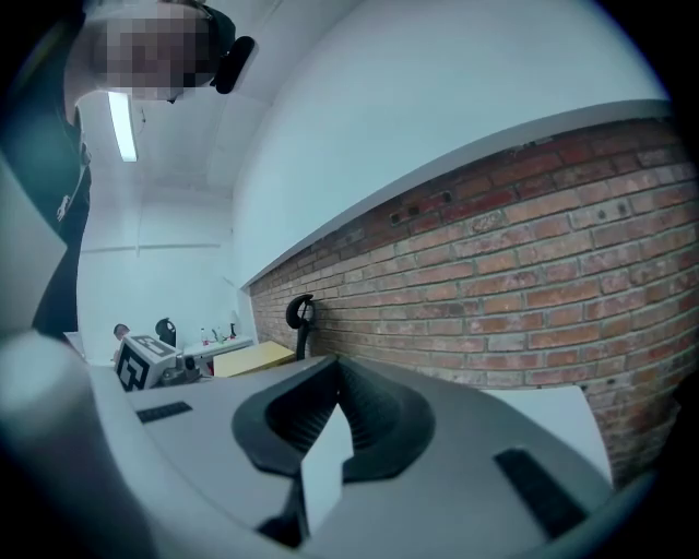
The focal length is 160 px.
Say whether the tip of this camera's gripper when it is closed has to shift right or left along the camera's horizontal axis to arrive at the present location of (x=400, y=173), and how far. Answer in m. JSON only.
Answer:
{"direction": "right", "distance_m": 0.163}

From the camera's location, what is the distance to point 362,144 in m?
0.476

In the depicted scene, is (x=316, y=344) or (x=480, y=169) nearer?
(x=480, y=169)

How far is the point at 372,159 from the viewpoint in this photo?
0.454 meters

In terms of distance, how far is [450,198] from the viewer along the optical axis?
1.408 feet

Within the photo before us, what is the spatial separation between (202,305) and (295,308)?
1.826 meters

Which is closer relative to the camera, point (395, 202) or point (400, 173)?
point (400, 173)

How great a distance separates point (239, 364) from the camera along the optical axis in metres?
1.014

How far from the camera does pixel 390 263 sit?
605 millimetres

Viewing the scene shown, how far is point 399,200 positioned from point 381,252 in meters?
0.207

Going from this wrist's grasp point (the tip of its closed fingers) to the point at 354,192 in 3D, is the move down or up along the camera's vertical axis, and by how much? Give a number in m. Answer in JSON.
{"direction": "up", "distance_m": 0.340}

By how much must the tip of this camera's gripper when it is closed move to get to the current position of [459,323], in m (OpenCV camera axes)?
(0.362, 0.089, 0.332)

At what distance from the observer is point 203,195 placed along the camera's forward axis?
1.859m

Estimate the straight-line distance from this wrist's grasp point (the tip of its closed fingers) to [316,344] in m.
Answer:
0.976

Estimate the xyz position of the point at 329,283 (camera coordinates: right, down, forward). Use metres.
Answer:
(-0.079, 0.030, 0.867)

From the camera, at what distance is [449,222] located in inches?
17.41

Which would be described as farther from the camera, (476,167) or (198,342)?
(198,342)

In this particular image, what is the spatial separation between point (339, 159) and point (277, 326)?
1.391m

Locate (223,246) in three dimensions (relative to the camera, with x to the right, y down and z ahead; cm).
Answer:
(-170.5, -44.6, 201.0)

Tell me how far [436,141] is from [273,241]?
3.243 feet

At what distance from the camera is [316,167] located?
0.654 m

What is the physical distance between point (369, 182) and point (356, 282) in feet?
1.349

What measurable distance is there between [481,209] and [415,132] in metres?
0.283

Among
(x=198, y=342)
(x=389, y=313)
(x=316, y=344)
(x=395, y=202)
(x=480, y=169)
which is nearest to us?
(x=480, y=169)

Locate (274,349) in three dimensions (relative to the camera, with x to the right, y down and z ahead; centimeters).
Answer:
(-58.8, 61.3, 127.3)

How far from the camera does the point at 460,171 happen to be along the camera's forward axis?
39.1 centimetres

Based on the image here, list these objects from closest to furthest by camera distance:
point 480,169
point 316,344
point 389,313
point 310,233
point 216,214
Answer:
point 480,169 → point 389,313 → point 310,233 → point 316,344 → point 216,214
